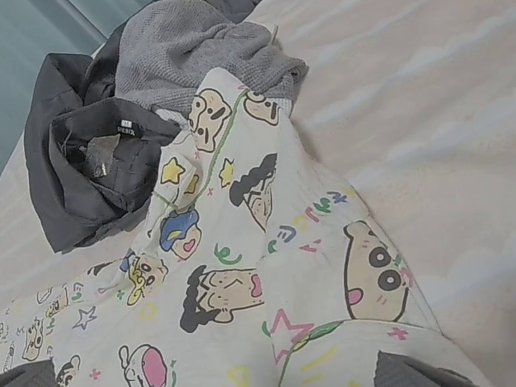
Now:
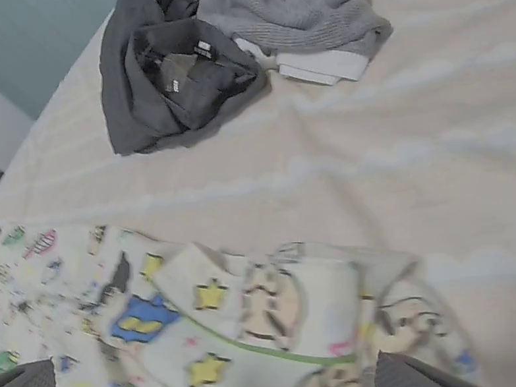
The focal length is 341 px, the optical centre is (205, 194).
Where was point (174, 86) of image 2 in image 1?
[102, 169]
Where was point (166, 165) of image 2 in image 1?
[109, 253]
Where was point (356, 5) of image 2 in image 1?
[267, 52]
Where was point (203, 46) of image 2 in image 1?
[126, 124]
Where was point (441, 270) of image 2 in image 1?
[430, 291]
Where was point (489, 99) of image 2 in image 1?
[422, 106]
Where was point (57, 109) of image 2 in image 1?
out of view
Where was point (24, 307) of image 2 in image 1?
out of view
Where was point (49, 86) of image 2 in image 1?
out of view
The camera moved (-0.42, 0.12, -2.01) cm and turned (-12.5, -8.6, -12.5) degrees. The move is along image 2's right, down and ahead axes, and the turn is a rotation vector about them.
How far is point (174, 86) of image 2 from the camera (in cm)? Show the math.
Same point in image 1: (102, 169)
Lens distortion: small
Without the rotation = (102, 169) rotated by (12.5, 8.6, 12.5) degrees = (168, 77)
Disparity in y = 77 - 86 = -9 px, too small to triangulate
Estimated depth ≈ 33.6 cm
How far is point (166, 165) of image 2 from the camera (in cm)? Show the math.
Same point in image 1: (109, 253)
Lens distortion: small
Without the rotation = (109, 253) rotated by (12.5, 8.6, 12.5) degrees = (161, 162)
Disparity in x = 161 - 166 = -5 px, too small to triangulate
Estimated depth ≈ 34.8 cm
